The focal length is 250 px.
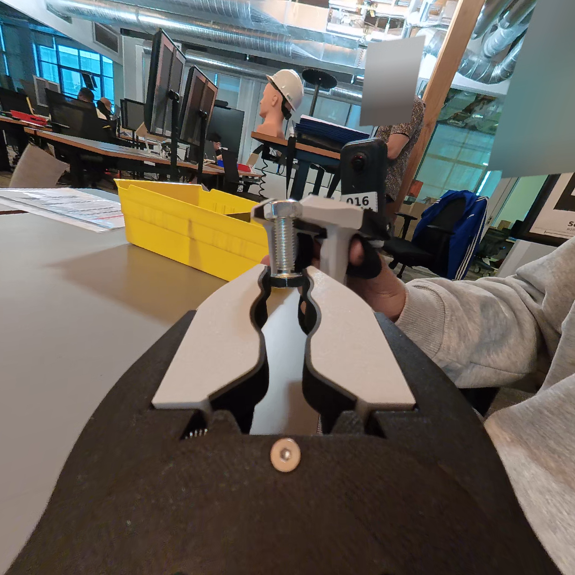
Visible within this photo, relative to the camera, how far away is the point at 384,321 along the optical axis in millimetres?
89

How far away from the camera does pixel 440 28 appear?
2794 millimetres

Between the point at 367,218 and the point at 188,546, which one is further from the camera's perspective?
the point at 367,218

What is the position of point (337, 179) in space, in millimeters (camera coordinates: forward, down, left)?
(1558, -679, -312)

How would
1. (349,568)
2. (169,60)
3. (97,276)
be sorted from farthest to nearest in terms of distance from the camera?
(169,60) > (97,276) > (349,568)

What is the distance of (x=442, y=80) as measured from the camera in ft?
7.00

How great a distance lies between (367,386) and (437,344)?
26.5 centimetres

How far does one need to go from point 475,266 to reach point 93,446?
5.37 metres

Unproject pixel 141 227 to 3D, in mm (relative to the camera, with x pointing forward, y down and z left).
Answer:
(408, -99, 237)

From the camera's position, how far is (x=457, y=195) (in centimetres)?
209.5

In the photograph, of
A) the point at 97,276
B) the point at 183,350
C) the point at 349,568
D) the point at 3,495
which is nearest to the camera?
the point at 349,568

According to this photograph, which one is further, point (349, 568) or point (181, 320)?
point (181, 320)

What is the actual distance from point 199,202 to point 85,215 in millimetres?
229

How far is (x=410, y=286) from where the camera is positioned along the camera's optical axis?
28.7 cm

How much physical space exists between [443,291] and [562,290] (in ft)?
0.40

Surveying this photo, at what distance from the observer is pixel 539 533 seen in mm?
156

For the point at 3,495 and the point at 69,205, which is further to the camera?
the point at 69,205

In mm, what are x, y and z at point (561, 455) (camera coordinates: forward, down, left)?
(184, 124, -203)

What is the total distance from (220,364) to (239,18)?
18.466 ft

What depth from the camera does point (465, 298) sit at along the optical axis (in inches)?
11.88

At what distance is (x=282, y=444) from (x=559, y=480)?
252 mm

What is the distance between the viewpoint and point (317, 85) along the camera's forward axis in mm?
2796

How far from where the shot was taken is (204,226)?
0.36 meters
